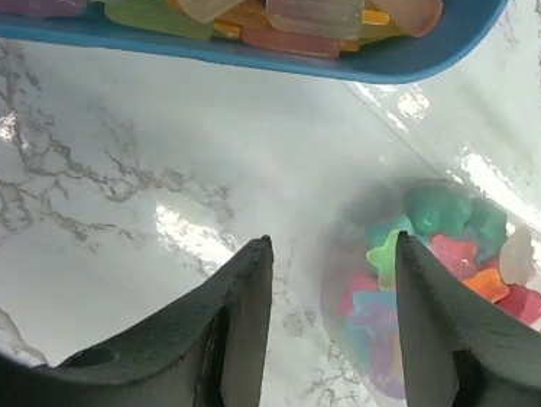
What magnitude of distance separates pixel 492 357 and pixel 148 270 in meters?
0.141

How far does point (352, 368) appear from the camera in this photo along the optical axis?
0.785ft

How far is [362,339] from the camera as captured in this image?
0.202 metres

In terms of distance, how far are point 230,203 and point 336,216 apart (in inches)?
1.59

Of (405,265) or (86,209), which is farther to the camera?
(86,209)

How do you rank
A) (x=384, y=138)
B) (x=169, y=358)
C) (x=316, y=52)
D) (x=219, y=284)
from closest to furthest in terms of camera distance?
(x=169, y=358) < (x=219, y=284) < (x=316, y=52) < (x=384, y=138)

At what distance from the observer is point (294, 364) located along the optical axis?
229 mm

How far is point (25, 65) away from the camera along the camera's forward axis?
162 millimetres

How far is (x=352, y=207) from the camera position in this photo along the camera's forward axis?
0.687ft

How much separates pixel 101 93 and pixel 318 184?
0.078 m

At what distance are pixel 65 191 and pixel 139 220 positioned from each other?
0.024 meters

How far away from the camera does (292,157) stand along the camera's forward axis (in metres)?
0.195

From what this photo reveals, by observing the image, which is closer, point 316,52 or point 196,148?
point 316,52

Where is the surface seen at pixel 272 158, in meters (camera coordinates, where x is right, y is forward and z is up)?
(0.001, 0.193, 0.015)

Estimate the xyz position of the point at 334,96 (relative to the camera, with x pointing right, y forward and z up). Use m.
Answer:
(0.022, 0.191, 0.036)

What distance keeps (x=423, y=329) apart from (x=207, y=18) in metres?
0.097

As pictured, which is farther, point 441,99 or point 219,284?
point 441,99

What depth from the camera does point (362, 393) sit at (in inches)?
9.69

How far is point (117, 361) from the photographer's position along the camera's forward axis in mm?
74

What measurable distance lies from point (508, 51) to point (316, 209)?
0.095 m

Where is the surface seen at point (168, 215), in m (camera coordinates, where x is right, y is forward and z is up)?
(-0.033, 0.190, -0.004)

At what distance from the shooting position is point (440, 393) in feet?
0.267

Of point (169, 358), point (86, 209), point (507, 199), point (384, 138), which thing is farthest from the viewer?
point (507, 199)
